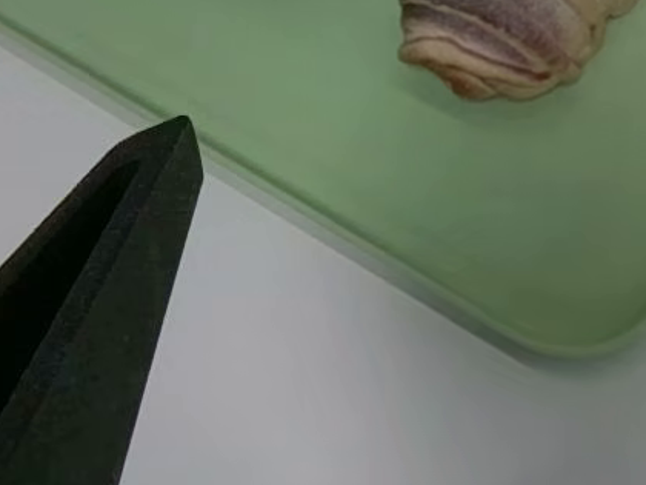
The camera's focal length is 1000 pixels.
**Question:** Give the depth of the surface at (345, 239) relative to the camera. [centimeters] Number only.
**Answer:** 33

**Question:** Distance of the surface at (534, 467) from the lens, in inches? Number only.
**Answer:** 12

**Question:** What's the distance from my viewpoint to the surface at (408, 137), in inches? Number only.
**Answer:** 14

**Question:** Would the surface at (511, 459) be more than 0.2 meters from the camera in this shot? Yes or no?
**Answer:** yes

